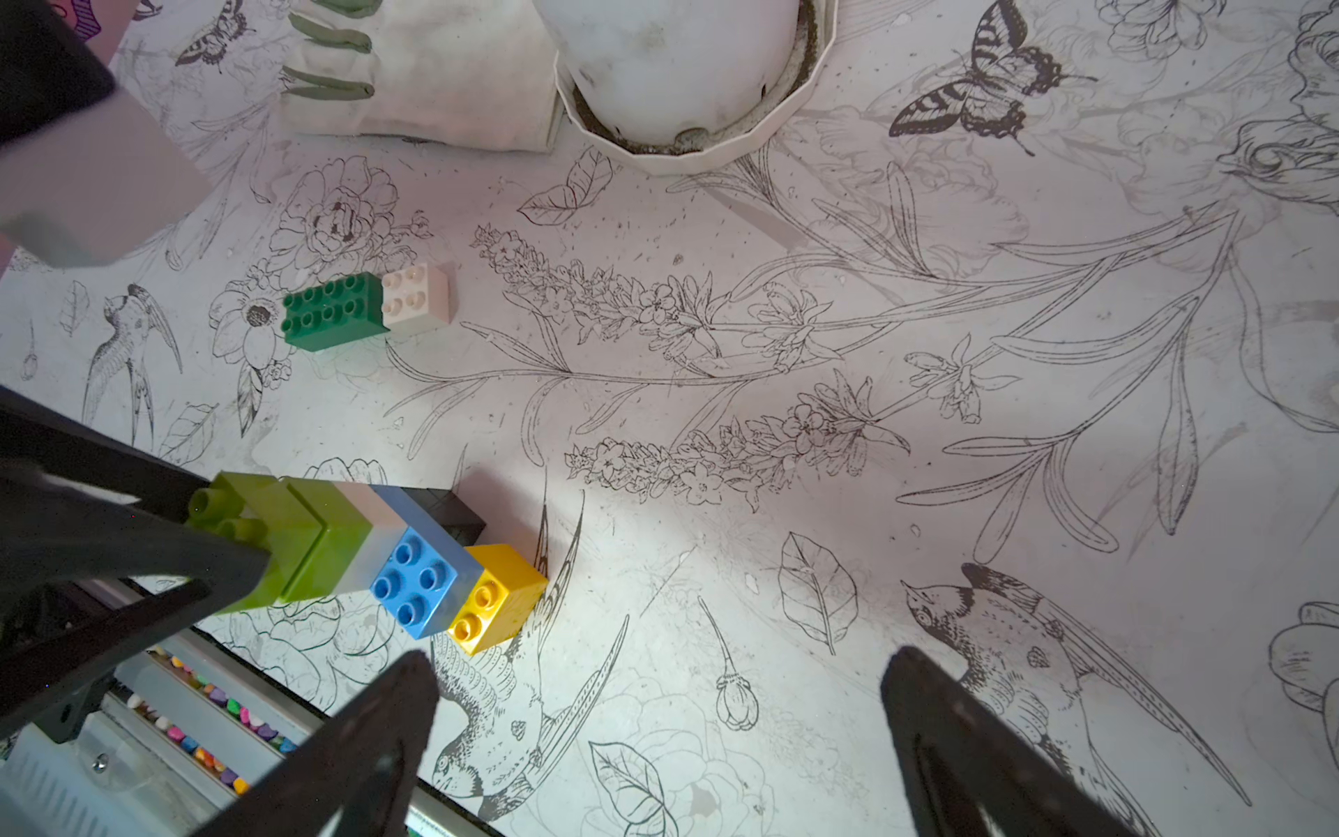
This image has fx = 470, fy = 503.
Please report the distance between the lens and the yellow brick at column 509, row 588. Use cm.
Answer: 21.3 centimetres.
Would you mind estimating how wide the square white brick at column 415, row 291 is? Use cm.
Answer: 3.8 centimetres.
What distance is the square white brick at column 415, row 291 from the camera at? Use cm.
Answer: 27.8 centimetres.
